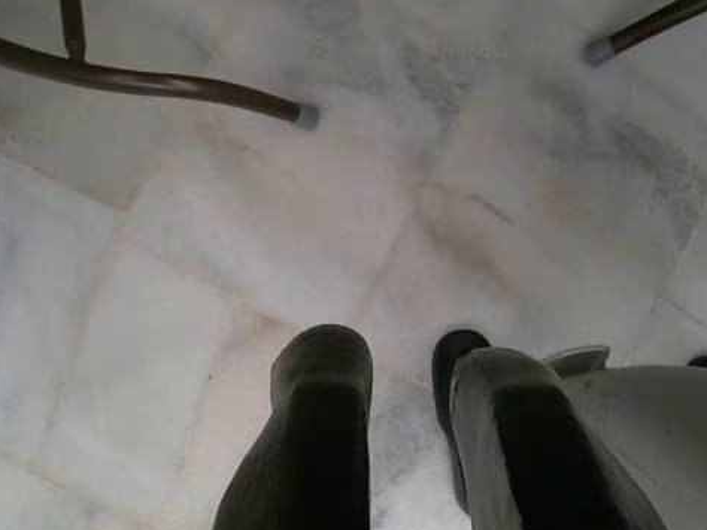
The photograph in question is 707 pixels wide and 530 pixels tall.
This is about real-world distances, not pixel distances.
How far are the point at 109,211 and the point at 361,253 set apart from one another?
278 mm

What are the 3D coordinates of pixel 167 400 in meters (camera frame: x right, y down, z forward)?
(-0.197, 0.145, 0.640)

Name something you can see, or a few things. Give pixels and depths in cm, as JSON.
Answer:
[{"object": "pale tiled floor", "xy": [173, 238], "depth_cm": 65.7}]

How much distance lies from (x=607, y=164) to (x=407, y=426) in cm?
34.7

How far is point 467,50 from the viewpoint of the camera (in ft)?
2.183

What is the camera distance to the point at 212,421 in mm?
635

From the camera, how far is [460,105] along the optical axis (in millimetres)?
660

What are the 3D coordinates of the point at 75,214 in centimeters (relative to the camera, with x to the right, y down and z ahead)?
(-30.3, -5.5, 66.5)

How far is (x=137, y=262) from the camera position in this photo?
0.656 meters

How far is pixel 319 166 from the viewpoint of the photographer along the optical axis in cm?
65.8

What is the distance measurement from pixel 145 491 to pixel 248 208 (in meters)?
0.321

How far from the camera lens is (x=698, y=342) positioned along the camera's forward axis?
2.049ft

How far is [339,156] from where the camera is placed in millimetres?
658

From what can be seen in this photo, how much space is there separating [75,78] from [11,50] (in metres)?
0.055

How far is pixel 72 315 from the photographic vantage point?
654 mm

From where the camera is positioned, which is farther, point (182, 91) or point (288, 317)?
point (288, 317)
